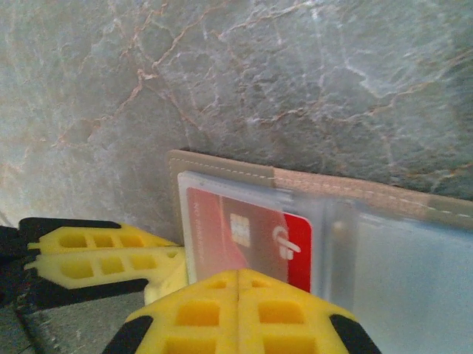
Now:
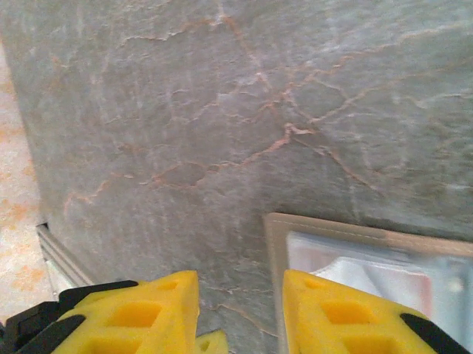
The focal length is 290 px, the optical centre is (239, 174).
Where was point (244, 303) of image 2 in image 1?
hidden
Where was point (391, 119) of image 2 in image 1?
[204, 56]
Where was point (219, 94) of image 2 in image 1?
[92, 45]
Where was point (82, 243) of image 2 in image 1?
[20, 215]
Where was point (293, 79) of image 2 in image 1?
[137, 22]
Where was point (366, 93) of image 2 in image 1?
[186, 30]
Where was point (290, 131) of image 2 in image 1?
[141, 77]
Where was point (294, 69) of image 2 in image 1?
[137, 12]
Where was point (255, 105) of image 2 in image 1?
[116, 53]
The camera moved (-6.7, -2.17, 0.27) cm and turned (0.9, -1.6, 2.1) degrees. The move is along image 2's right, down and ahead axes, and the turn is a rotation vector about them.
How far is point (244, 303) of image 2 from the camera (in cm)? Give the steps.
Same point in image 1: hidden, so can't triangulate
Estimated depth ≈ 19.0 cm
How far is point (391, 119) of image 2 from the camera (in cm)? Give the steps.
Same point in image 1: (204, 56)
Lens distortion: small
With the camera's turn undone = (204, 56) rotated by (-0.9, 1.6, -2.1) degrees = (208, 63)
Disparity in x = 208 − 391 = -183 px
Pixels from centre = 208 − 239 = -31 px
Depth = (focal length × move right − pixels from centre × move ahead) / disparity = (290 × (-6.7) − (-31) × 0.27) / (-183) = (-1943 − (-8.37)) / (-183) = -1934.63 / (-183) = 10.6 cm
